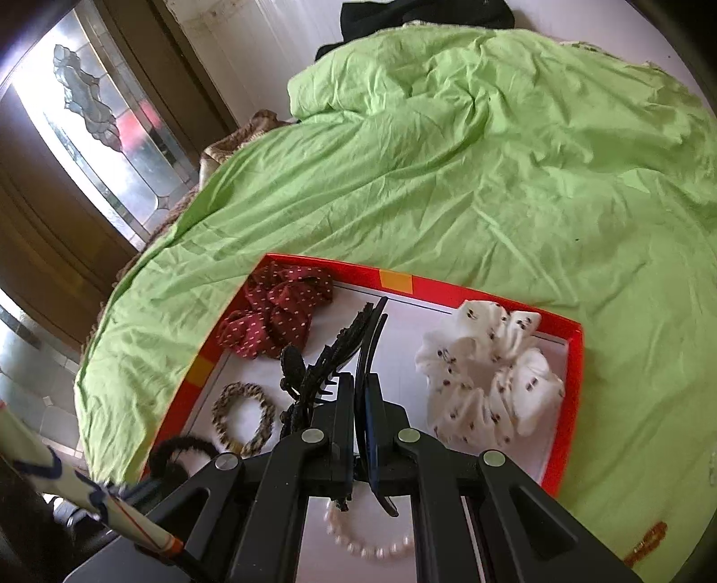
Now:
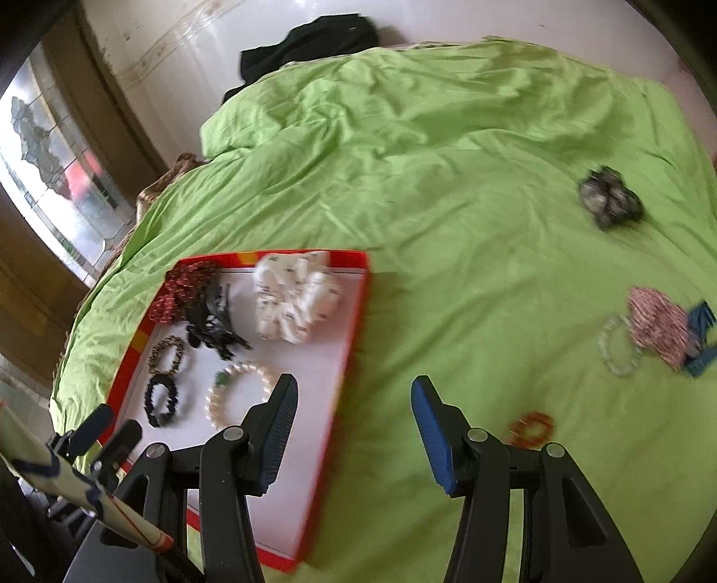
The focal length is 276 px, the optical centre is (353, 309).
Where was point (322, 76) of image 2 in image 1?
[461, 45]
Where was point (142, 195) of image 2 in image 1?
[208, 152]
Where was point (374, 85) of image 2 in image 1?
[536, 74]
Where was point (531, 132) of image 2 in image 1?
[688, 187]
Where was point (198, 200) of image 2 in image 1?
[289, 167]
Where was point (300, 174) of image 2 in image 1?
[439, 160]
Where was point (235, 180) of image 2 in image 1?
[347, 150]
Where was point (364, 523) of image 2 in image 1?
out of view
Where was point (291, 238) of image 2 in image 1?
[450, 257]
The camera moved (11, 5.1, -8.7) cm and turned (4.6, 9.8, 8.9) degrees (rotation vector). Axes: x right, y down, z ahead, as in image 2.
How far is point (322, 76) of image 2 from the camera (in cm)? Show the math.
In image 1: (461, 45)
Lens distortion: too large to triangulate
Depth ≈ 36.9 cm
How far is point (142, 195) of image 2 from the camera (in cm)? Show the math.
In image 1: (208, 152)
Lens distortion: too large to triangulate
Depth ≈ 51.8 cm
